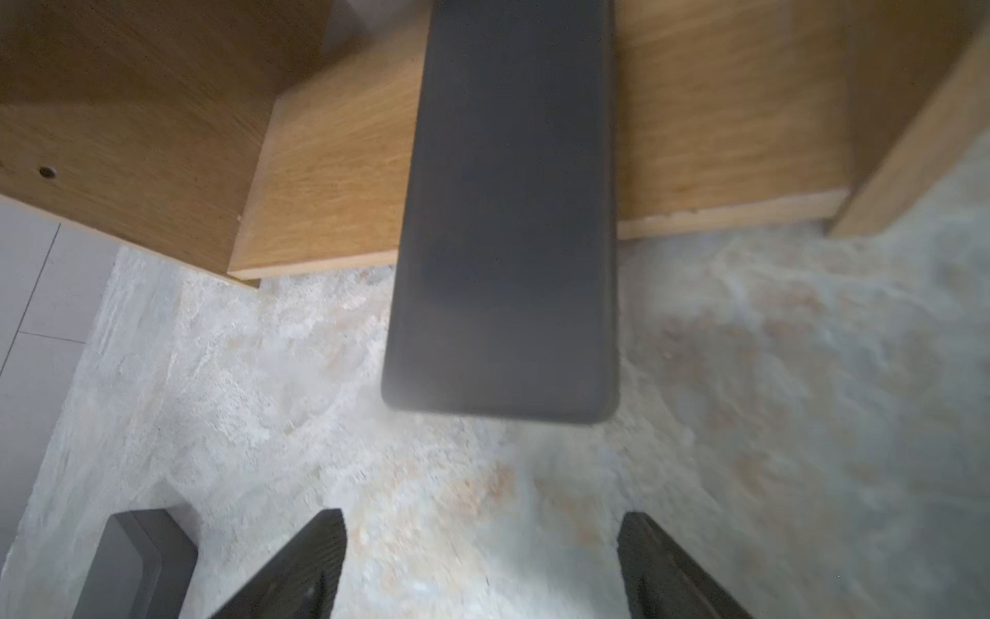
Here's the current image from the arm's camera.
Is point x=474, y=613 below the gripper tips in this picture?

Yep

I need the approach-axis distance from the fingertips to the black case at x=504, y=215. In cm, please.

Around 4.9 centimeters

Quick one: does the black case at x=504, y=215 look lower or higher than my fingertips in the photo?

Higher

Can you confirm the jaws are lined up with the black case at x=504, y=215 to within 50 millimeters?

Nope

